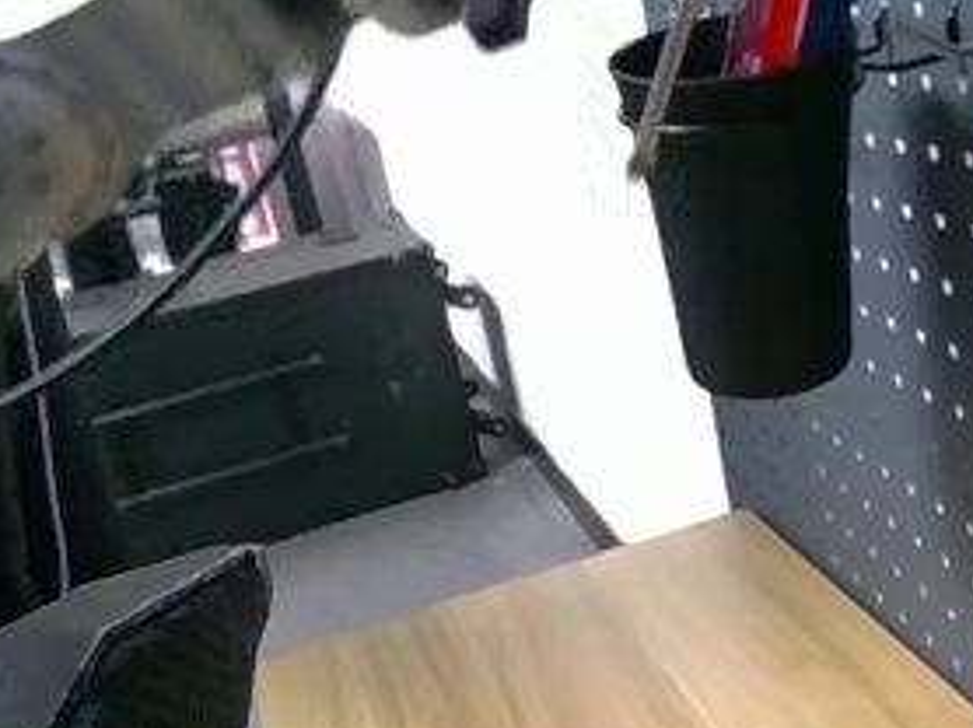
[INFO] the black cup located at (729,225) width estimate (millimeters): 60
